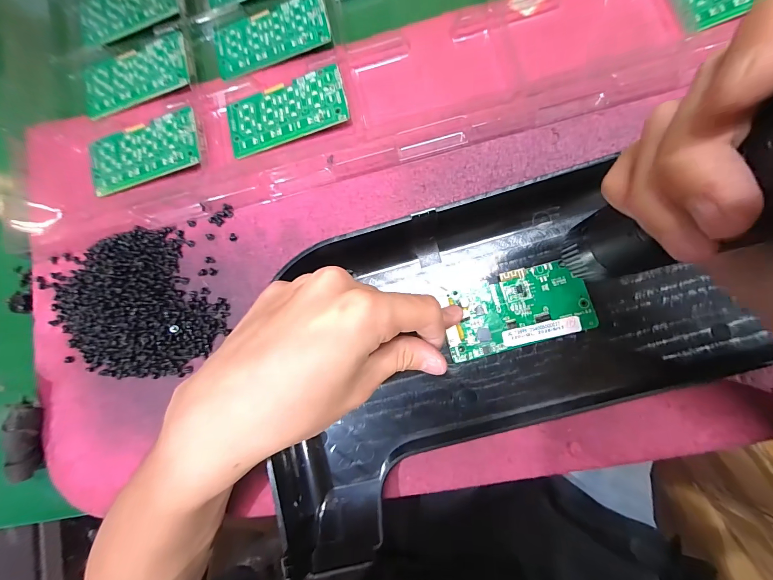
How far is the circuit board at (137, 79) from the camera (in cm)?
28.1
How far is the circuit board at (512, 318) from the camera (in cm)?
22.7
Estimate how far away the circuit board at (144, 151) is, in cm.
27.1
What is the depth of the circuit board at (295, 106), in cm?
26.4
